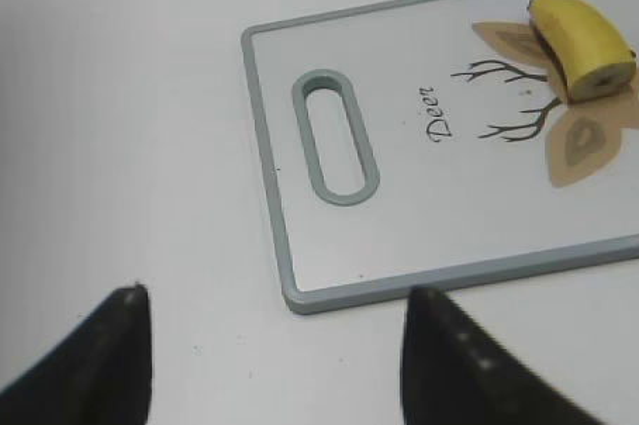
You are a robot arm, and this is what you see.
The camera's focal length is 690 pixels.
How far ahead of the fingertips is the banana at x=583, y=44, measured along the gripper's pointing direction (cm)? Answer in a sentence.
Moving straight along its axis, the tool tip reaches the level of the banana at x=583, y=44 after 29.7 cm.
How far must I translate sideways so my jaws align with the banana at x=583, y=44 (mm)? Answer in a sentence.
In the left-right direction, the banana at x=583, y=44 is displaced from the claw by 182 mm right.
